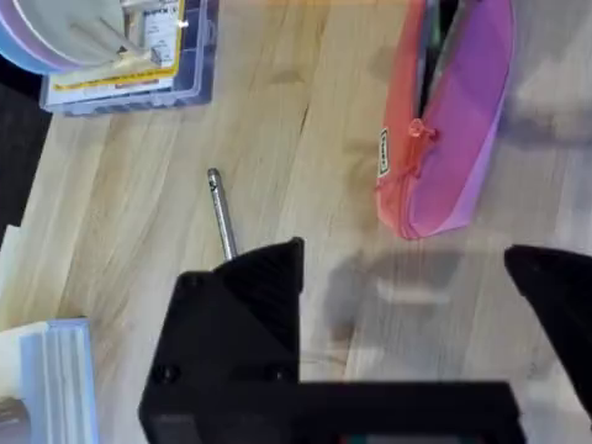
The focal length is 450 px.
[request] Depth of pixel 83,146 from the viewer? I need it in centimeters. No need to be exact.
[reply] 52 cm
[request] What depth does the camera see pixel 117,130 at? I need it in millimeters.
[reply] 508 mm
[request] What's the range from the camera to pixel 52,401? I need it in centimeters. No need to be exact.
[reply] 43 cm
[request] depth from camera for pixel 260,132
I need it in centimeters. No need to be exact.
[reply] 45 cm
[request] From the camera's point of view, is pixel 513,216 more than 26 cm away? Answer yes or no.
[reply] yes
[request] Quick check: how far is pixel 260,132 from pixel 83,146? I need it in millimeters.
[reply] 221 mm
